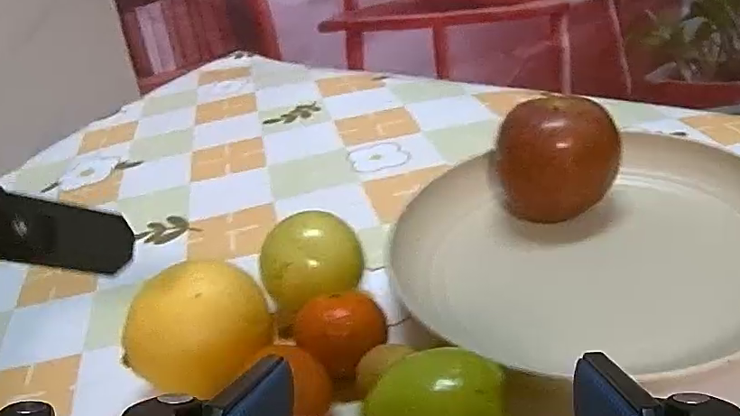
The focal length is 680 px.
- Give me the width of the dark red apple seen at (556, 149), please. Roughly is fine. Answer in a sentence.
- I'd say 6 cm.
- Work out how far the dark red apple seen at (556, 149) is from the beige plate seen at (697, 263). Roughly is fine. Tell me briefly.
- Roughly 8 cm in a straight line.
